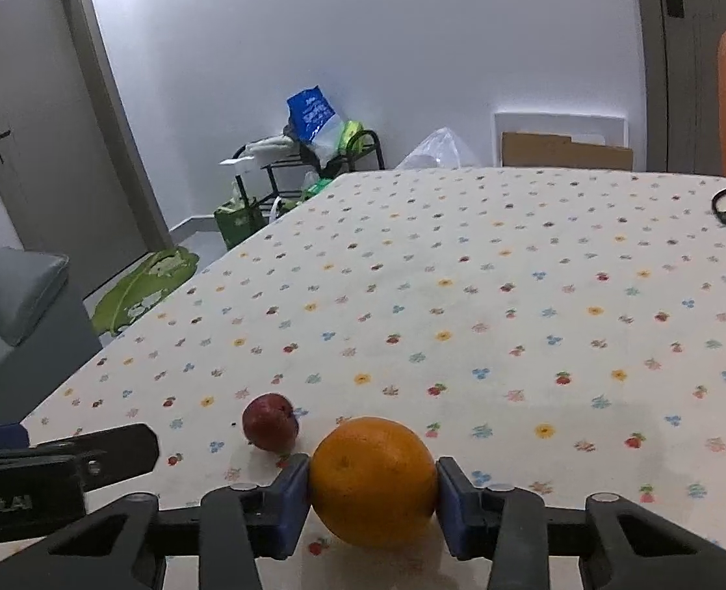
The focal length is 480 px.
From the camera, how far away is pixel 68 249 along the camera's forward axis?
2233mm

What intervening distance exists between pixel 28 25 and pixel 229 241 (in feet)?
5.547

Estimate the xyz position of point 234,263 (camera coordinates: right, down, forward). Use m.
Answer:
(-0.102, -0.026, 0.378)

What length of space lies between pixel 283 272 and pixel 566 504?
25.2 centimetres

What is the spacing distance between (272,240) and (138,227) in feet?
8.299

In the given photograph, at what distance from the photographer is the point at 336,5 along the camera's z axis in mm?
1601

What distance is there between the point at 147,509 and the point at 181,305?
0.905ft

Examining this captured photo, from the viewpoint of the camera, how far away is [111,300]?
7.327 feet

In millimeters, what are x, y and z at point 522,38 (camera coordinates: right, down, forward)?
(498, -842, 1356)

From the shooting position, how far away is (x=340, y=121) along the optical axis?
1.806 meters

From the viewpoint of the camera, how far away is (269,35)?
5.933ft

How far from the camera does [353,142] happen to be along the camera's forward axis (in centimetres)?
172.0

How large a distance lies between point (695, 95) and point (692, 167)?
0.239 metres

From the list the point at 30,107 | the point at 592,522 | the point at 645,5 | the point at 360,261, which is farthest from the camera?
the point at 30,107

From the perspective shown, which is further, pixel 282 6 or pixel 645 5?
pixel 282 6

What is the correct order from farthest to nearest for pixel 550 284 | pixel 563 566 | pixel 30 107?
1. pixel 30 107
2. pixel 550 284
3. pixel 563 566

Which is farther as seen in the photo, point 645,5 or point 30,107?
point 30,107

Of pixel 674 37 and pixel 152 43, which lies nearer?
pixel 674 37

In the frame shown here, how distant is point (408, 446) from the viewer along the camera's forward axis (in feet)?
0.407

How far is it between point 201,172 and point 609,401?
8.410ft

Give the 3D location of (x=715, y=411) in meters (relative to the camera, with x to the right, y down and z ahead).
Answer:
(0.145, 0.044, 0.157)

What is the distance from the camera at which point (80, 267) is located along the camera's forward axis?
7.565ft

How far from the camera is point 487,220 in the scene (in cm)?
34.9
